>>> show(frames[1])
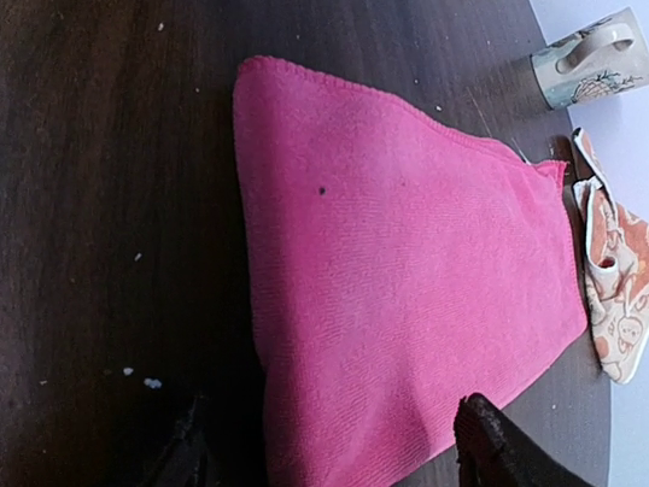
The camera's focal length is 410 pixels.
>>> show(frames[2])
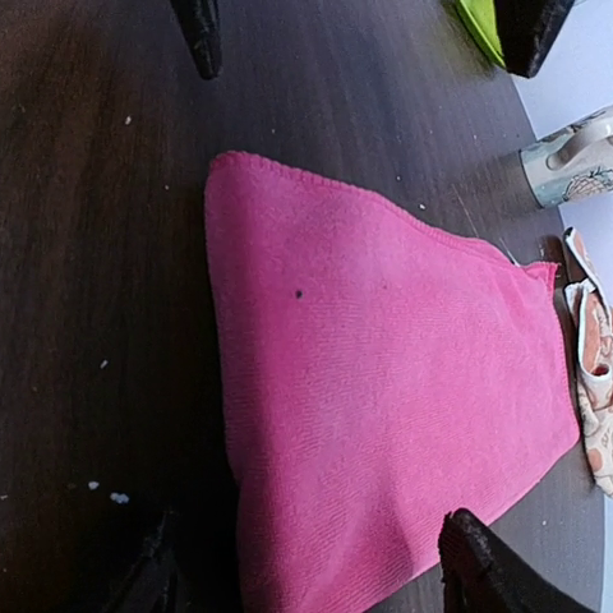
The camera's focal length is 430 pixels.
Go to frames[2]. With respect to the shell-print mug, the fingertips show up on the left side of the frame.
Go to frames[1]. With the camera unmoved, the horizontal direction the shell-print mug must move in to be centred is left.
